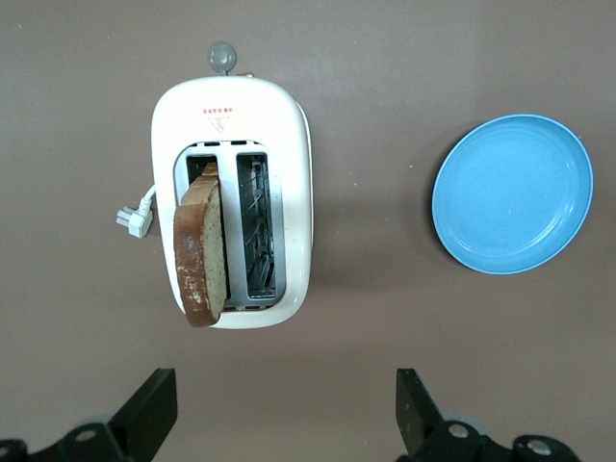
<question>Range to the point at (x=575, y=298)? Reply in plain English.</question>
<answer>Close to 0.517 m.</answer>
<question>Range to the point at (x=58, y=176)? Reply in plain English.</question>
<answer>Depth: 0.469 m.</answer>
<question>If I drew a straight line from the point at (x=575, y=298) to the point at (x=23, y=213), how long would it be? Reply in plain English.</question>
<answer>It's about 0.754 m.</answer>
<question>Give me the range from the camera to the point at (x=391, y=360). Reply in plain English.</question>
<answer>It's about 0.540 m away.</answer>
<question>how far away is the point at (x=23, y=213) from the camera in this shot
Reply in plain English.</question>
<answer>Around 0.481 m.</answer>
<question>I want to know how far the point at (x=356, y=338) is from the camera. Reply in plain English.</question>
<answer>Its depth is about 0.531 m.</answer>
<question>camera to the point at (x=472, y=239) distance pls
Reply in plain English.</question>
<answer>About 0.486 m from the camera.</answer>
